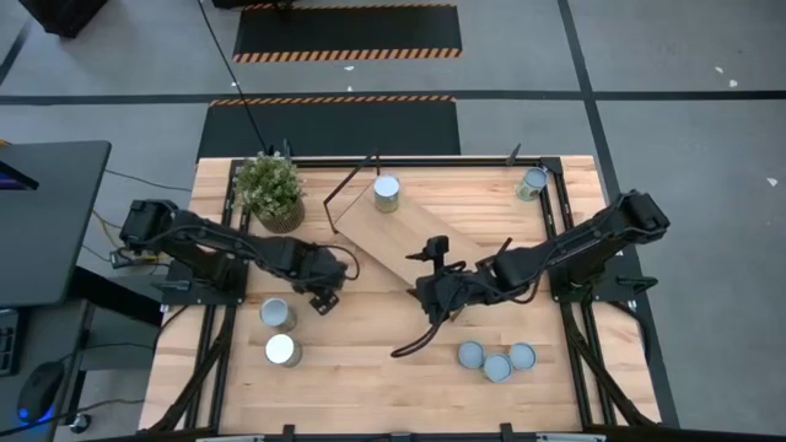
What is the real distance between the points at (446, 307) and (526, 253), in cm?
21.5
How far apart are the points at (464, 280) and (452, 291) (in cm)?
3.0
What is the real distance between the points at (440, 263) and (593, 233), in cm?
28.7
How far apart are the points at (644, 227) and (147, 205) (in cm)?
86.0
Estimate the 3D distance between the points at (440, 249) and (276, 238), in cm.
31.7
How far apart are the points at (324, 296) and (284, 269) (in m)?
0.18
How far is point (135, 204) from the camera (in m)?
0.68
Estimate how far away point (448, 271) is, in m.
0.78
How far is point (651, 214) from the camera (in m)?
0.67
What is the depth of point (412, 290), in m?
0.87
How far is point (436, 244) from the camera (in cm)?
77.4
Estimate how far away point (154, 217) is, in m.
0.68
